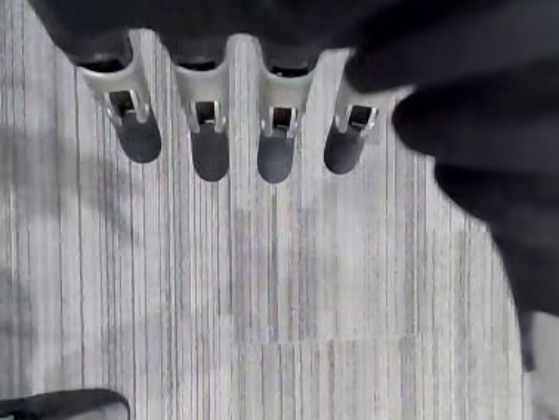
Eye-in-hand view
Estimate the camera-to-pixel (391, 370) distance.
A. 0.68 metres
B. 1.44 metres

A.

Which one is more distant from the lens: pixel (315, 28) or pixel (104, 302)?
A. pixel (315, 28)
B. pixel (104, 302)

B.

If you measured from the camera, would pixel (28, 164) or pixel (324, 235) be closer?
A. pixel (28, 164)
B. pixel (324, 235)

A.

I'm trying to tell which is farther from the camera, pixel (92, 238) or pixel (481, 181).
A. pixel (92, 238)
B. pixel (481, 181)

A.

